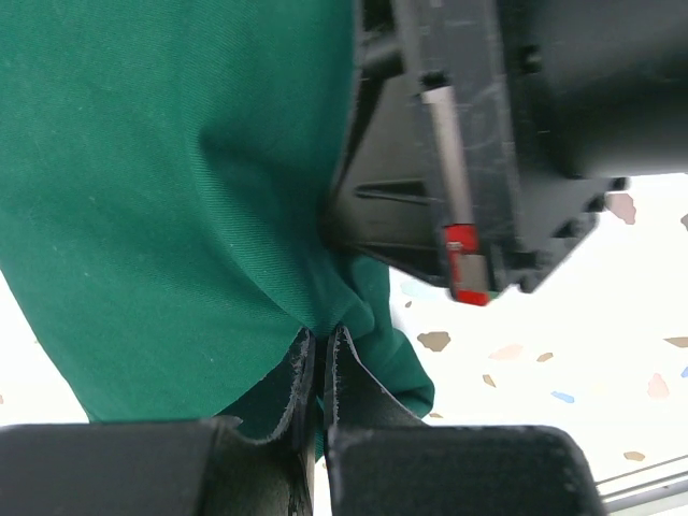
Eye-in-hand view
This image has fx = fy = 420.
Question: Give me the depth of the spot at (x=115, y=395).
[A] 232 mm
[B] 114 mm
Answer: A

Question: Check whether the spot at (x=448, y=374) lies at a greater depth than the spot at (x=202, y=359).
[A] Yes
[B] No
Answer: A

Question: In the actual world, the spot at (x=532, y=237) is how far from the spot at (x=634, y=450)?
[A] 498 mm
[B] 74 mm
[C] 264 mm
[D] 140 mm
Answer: C

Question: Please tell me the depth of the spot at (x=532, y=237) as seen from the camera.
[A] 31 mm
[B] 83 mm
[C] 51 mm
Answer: B

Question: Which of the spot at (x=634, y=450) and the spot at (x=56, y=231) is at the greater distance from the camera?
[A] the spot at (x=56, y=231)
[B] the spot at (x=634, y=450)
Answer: B

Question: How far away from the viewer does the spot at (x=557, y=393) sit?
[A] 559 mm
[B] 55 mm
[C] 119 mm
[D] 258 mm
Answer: D

